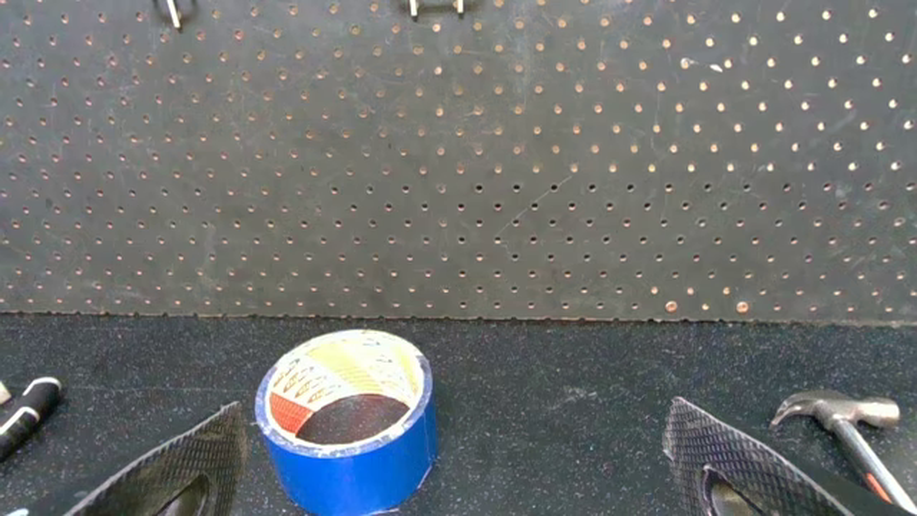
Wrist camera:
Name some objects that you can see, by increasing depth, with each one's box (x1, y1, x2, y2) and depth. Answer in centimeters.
- blue tape roll: [255, 330, 437, 515]; 22.1 cm
- claw hammer: [771, 390, 917, 515]; 25.9 cm

